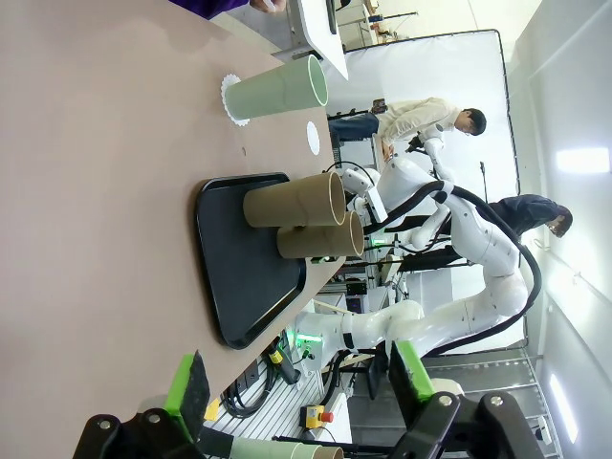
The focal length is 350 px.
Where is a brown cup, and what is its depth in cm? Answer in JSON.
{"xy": [311, 201], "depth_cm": 51.9}
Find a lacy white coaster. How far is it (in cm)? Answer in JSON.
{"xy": [230, 78], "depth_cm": 56.8}
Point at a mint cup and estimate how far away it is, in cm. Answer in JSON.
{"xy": [296, 85], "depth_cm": 49.7}
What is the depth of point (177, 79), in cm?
43.5
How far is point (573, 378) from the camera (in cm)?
253.1
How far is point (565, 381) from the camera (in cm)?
267.9
